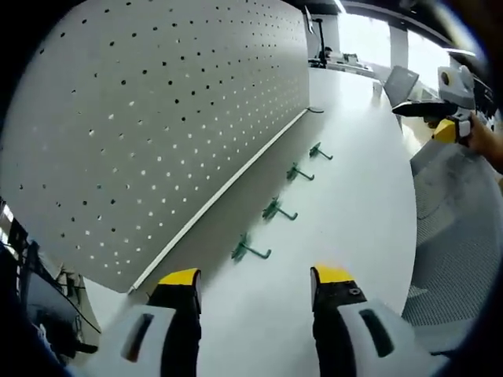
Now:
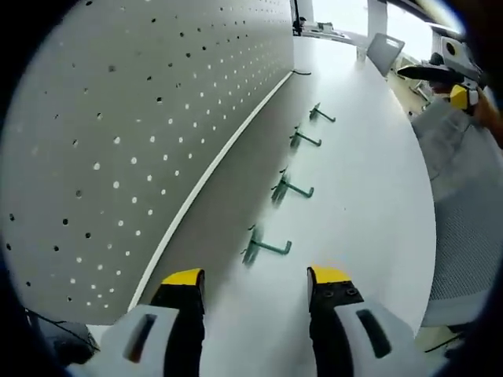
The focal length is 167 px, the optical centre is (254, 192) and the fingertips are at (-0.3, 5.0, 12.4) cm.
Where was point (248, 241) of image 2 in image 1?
[237, 243]
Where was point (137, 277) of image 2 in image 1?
[139, 270]
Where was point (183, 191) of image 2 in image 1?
[186, 215]
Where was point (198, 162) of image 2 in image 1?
[201, 194]
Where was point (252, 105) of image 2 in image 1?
[256, 148]
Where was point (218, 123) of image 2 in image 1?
[222, 164]
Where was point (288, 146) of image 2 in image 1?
[285, 179]
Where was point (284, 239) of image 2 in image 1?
[266, 248]
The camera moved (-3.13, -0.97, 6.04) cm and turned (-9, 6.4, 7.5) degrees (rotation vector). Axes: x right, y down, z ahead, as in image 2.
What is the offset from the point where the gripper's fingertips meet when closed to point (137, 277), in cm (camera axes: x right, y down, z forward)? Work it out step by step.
Match in image 1: (139, 270)
Lens distortion: too large to triangulate
Estimated depth ≈ 13.8 cm
Right of the camera ≈ -13.5 cm
Down from the camera ≈ 9.9 cm
Offset = (right, down, depth) − fingertips = (-13.5, 9.9, 13.8) − (-0.3, 5.0, 12.4) = (-13.2, 4.9, 1.4) cm
Would the fingertips close on that exact spot? no
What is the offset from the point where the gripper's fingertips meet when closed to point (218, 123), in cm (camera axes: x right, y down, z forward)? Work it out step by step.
Match in image 1: (222, 164)
Lens distortion: too large to triangulate
Estimated depth ≈ 20.5 cm
Right of the camera ≈ -4.8 cm
Down from the camera ≈ -9.1 cm
Offset = (right, down, depth) − fingertips = (-4.8, -9.1, 20.5) − (-0.3, 5.0, 12.4) = (-4.5, -14.1, 8.1) cm
Would the fingertips close on that exact spot? no
